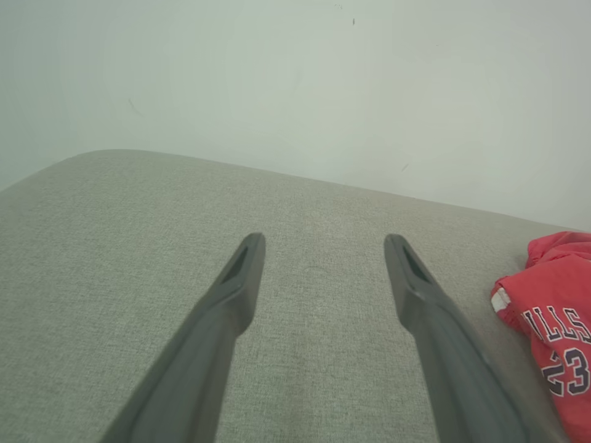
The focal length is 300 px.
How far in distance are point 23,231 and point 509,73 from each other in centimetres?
78.4

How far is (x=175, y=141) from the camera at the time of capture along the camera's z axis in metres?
0.65

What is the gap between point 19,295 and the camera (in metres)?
0.21

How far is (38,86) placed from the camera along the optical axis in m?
0.61

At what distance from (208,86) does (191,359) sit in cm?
63.0

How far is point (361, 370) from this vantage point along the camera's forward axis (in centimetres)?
19.9

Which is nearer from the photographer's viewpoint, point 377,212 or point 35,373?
point 35,373

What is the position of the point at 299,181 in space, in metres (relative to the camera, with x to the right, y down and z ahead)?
(0.008, -0.061, 0.459)

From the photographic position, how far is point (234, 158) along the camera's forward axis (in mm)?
663

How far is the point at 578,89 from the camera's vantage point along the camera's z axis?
557 millimetres

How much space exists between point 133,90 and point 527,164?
85.7 cm

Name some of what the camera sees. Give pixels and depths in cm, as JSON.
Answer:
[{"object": "garment", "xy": [585, 327], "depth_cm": 18.1}]

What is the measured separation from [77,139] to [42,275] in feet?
1.81

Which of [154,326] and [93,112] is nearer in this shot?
[154,326]

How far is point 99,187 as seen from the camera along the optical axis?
1.155 feet

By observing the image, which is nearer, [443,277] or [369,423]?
[369,423]

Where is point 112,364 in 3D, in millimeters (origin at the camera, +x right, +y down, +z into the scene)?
(-113, 89, 184)

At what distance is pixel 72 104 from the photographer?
62.8 centimetres
